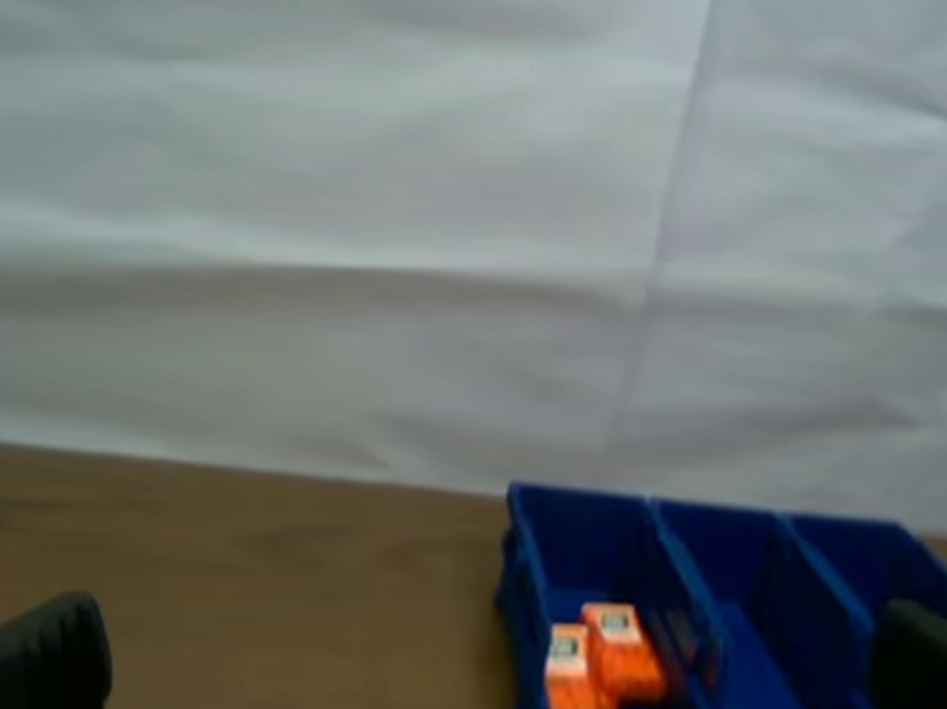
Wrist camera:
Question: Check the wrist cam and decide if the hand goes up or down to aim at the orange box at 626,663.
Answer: Camera frame says down.

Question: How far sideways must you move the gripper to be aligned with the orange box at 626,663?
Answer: Probably 71 millimetres to the right.

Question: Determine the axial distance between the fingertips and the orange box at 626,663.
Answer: About 255 millimetres, forward only.

